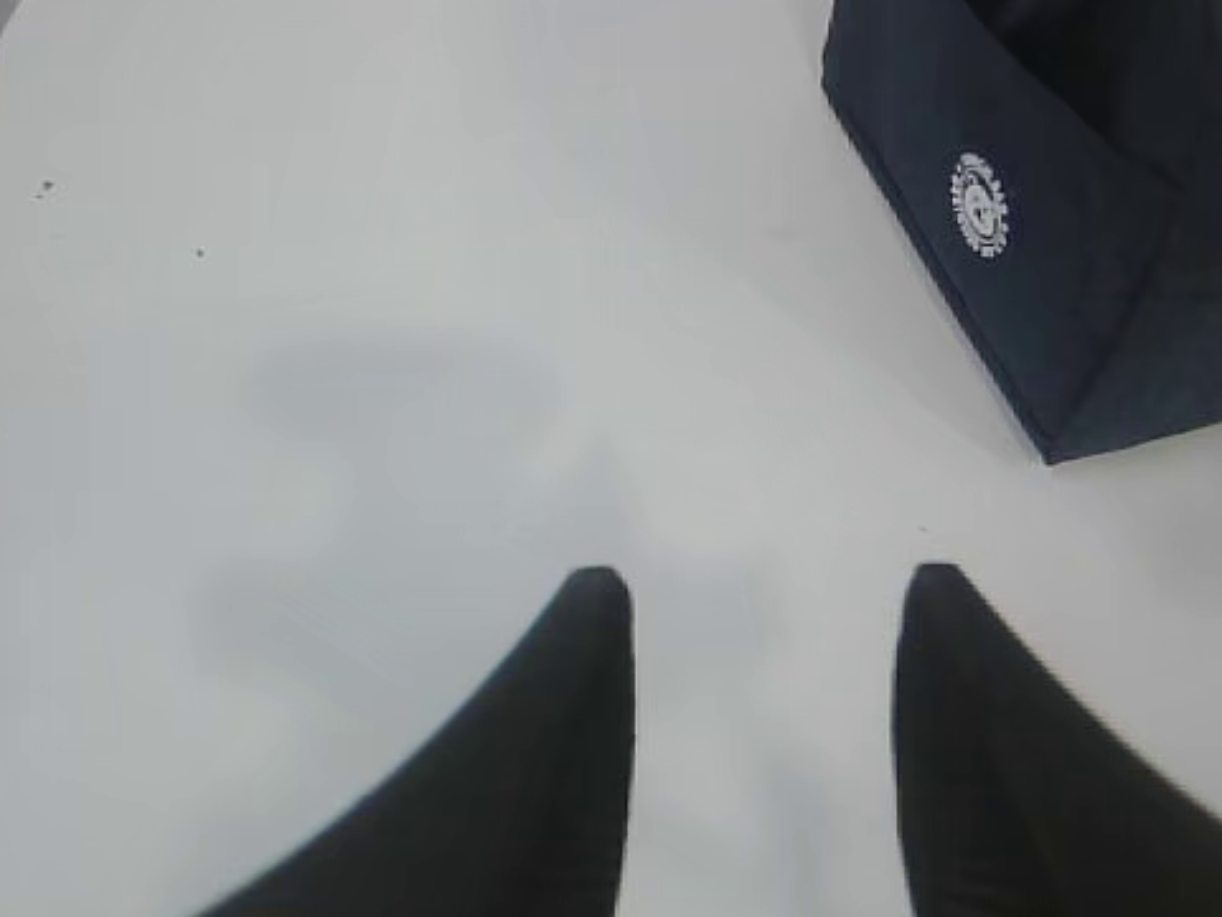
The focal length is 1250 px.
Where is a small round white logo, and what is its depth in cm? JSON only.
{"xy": [979, 196], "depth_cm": 40.0}
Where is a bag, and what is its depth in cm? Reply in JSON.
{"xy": [1182, 26], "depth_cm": 30.4}
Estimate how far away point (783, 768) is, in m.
0.346
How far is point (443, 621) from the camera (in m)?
0.376
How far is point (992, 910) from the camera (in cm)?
8.3
